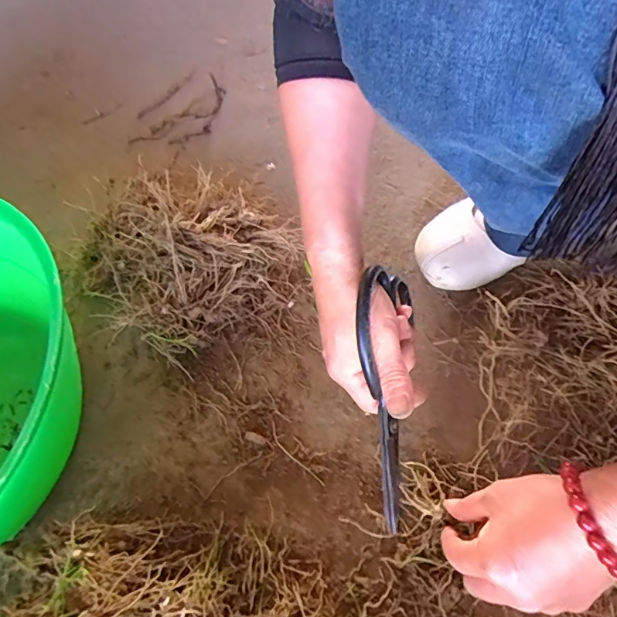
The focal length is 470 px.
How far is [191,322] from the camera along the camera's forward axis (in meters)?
0.449

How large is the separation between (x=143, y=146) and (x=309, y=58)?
0.357 metres

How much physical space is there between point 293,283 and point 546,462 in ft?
0.925

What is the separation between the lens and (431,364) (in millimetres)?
442

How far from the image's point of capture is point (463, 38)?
0.510ft

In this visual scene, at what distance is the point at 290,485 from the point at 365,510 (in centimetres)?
6.6

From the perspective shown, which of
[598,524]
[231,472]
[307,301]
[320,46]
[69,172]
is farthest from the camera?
[69,172]

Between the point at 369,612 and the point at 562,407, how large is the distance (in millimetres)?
223

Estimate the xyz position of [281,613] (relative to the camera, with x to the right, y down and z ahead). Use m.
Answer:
(-0.020, 0.221, 0.340)

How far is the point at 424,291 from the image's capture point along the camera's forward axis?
0.484 meters

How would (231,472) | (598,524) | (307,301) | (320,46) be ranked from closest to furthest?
(598,524) < (320,46) < (231,472) < (307,301)

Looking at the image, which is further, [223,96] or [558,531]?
[223,96]

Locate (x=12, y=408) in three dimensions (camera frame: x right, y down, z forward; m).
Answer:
(-0.281, 0.095, 0.446)

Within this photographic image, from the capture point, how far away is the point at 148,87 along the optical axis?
69.0 centimetres

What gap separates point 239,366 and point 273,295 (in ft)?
0.251

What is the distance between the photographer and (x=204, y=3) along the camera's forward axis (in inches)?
30.09

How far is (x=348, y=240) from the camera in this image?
0.345 metres

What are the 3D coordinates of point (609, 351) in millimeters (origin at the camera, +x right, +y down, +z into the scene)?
(253, 36, 395)

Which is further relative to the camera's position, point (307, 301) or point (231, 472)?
point (307, 301)

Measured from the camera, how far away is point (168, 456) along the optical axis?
0.419 metres

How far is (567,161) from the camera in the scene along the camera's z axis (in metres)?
0.212

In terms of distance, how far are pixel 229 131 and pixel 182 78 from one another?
0.153 metres

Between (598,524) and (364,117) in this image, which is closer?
(598,524)
